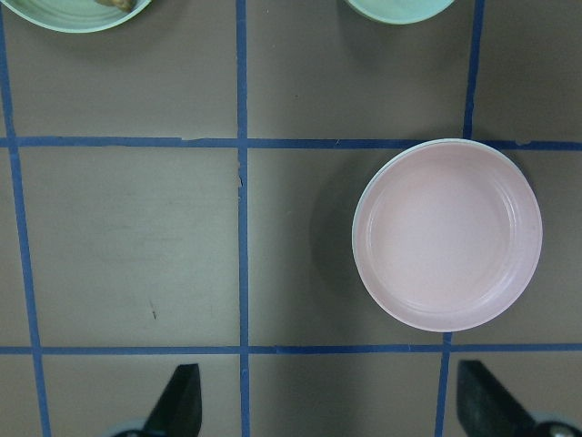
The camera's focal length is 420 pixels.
Q1. How far should the end effector advance along its axis to be level with the pink plate at 447,229, in centimeters? Roughly is fine. Write numbers in words.
A1. Thirty-one centimetres.

Q2. Does the robot need to move its hand up or down, as its camera sees things, to point at the pink plate at 447,229?
A2. Up.

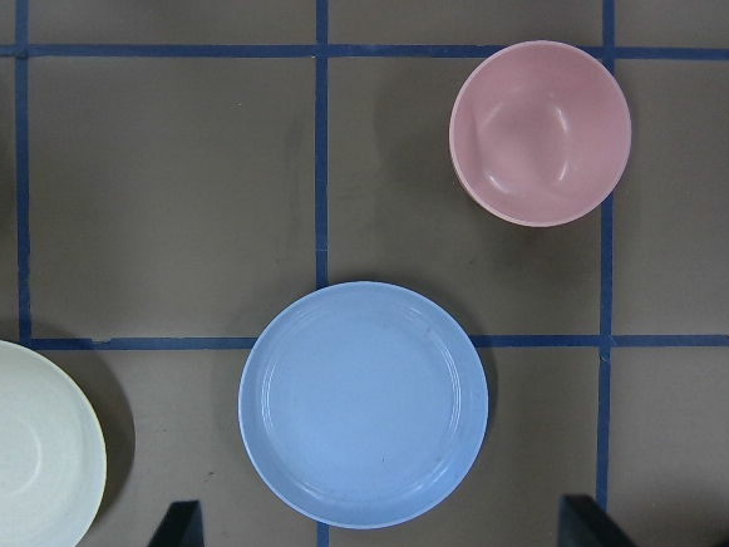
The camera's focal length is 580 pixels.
Q3. How far should the end effector advance along its axis to be level with the pink plate at 541,131, in centimeters? Roughly is fine. Write numbers in words.
A3. Thirty-four centimetres.

Q4. Does the robot need to move its hand up or down, as its camera sees things, to point at the pink plate at 541,131?
A4. Up.

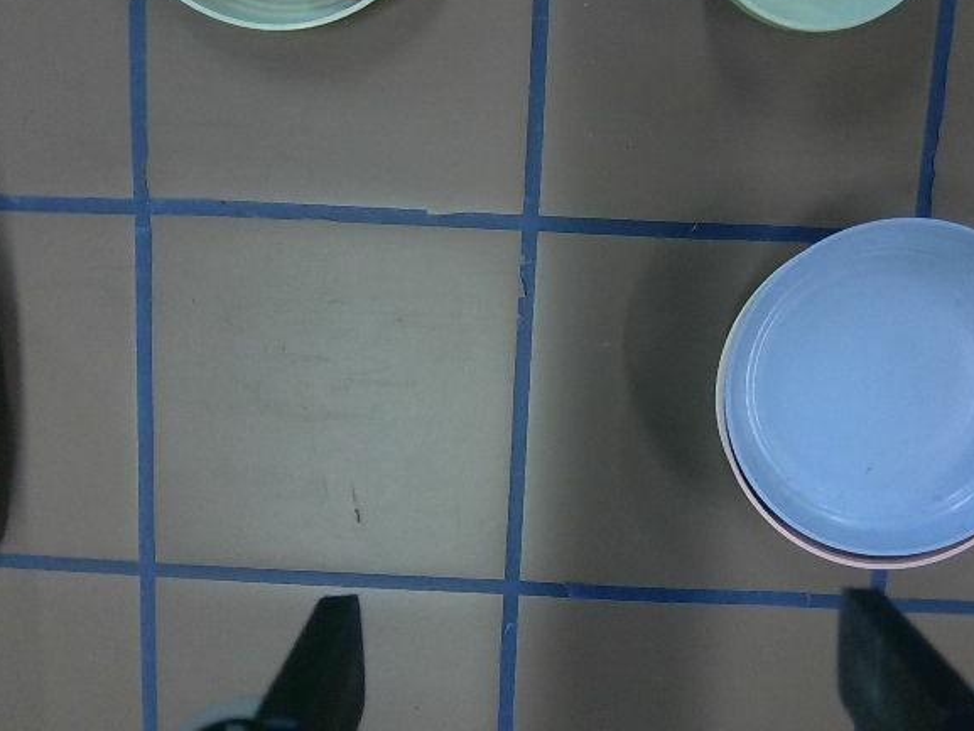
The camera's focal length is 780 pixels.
Q5. How far should the end effector advance along its axis to be level with the blue plate at 898,360, in centimeters? Roughly is fine. Write numbers in words.
A5. Thirty-three centimetres.

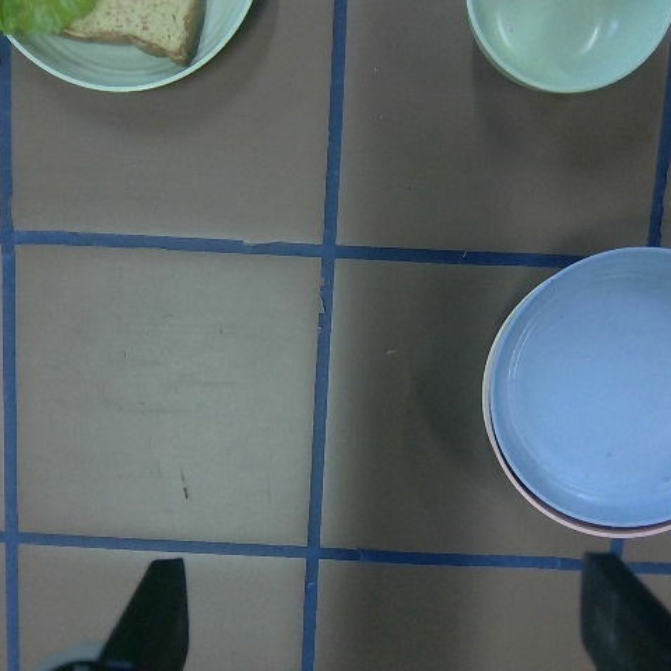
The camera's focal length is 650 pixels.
Q6. How far should the end effector advance along its axis to be level with the blue plate at 631,373, in centimeters? Roughly is fine. Write numbers in words.
A6. Thirty-three centimetres.

